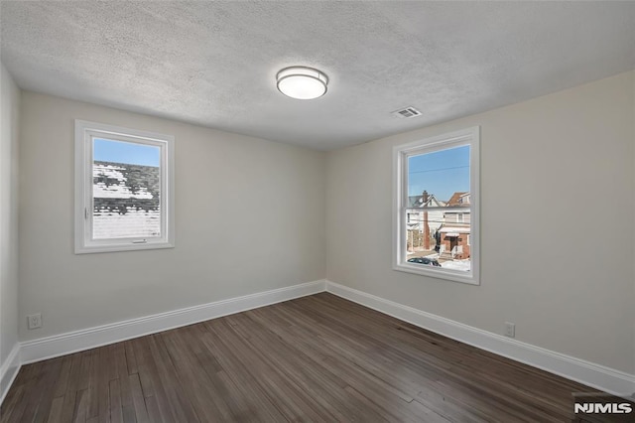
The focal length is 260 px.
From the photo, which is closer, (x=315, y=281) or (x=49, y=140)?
(x=49, y=140)

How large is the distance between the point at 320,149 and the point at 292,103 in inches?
77.4

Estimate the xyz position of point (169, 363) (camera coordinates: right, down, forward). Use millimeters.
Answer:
(-1400, 1438, 2496)

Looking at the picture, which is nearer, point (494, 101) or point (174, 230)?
point (494, 101)

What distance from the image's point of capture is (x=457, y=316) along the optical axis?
3029 mm

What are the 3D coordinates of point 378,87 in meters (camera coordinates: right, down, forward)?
(0.55, -1.10, 2.36)

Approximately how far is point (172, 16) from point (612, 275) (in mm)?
3642

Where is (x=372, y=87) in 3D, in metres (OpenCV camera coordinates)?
(0.49, -1.10, 2.36)

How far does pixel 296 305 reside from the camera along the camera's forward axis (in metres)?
4.08

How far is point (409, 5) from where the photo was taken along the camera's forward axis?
4.71 feet

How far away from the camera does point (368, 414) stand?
1877mm

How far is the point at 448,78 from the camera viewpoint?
7.20ft

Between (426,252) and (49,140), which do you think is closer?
(49,140)

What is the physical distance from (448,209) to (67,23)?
3.69 m

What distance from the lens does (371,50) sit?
1.82 m

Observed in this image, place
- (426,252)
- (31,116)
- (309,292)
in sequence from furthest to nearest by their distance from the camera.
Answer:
(309,292), (426,252), (31,116)

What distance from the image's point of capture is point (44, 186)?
8.35 ft

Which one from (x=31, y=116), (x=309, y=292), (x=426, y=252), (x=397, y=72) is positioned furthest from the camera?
(x=309, y=292)

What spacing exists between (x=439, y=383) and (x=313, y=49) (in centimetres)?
279

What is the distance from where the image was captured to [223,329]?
3230 mm

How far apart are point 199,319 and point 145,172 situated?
6.45 ft

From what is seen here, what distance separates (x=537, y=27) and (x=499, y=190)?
158 cm

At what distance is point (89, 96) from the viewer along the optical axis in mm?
2584
